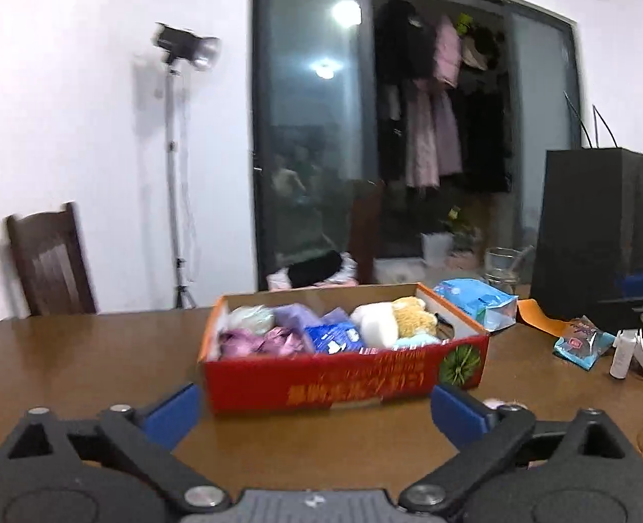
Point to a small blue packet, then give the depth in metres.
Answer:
(579,343), 0.453 metres

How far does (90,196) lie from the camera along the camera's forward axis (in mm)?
1186

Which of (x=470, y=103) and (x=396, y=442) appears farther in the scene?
(x=470, y=103)

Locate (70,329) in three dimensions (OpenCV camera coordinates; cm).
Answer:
(-47.4, 11.8, 59.1)

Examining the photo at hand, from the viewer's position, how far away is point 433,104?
2.95 m

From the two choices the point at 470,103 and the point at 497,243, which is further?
the point at 497,243

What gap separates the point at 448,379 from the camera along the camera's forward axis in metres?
0.40

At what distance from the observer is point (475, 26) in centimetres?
240.1

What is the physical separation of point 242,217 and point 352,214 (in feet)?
1.80

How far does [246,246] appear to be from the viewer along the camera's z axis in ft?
6.29

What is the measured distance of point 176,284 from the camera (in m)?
1.73

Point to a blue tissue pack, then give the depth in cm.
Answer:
(475, 303), 56.9 cm

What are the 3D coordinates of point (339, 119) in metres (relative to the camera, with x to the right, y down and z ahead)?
(0.102, -0.784, 1.988)

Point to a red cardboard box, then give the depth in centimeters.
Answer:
[344, 381], 37.4 centimeters

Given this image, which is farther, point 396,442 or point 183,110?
point 183,110

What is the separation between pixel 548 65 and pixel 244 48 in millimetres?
1982

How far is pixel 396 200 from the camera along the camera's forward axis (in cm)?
359.9

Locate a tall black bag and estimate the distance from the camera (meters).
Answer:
(597, 234), 0.503 meters

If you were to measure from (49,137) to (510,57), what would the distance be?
2472 millimetres

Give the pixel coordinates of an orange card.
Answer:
(541, 318)

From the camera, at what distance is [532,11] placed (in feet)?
6.15

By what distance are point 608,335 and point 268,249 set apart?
1742mm
